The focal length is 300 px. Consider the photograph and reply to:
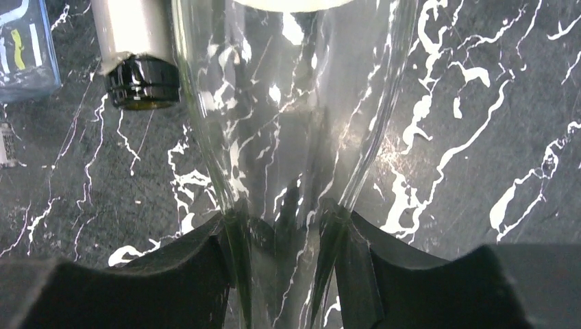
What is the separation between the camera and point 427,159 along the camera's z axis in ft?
0.56

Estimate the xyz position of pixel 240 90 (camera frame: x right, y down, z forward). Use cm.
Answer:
(-2.6, -4.0, 15.4)

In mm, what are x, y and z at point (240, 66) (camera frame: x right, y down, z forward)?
(-26, -51, 151)

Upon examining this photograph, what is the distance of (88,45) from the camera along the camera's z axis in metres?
0.17

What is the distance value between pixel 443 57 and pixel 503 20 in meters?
0.04

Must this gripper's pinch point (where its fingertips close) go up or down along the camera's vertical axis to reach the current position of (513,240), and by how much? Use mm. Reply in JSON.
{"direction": "down", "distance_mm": 24}

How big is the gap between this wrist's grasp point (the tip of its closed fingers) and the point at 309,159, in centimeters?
2.8

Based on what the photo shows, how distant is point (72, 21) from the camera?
0.17 metres

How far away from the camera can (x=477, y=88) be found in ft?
0.54

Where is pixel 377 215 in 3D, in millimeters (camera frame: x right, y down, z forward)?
(50, 28, 173)

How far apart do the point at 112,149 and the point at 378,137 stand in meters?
0.15

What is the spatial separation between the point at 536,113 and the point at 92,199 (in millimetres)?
262

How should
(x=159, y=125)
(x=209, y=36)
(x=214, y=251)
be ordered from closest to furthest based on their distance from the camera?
(x=214, y=251)
(x=209, y=36)
(x=159, y=125)

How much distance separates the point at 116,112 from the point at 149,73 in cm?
7.3

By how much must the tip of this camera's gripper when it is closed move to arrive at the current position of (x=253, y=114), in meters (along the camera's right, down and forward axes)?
(-0.018, -0.047, 0.007)

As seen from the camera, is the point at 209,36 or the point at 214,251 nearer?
the point at 214,251

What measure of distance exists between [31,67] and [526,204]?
0.915ft

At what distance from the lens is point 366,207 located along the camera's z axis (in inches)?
6.82

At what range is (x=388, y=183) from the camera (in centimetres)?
17.1

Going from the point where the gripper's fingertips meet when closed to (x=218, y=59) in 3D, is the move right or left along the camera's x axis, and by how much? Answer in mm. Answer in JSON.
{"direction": "left", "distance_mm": 35}

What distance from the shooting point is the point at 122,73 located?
110mm

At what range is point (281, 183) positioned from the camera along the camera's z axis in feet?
0.52

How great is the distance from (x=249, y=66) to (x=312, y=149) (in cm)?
5.4

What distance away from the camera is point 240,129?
6.20 inches

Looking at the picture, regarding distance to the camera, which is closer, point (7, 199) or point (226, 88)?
point (226, 88)

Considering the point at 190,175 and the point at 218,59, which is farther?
the point at 190,175

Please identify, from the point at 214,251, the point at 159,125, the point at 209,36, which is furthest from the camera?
the point at 159,125
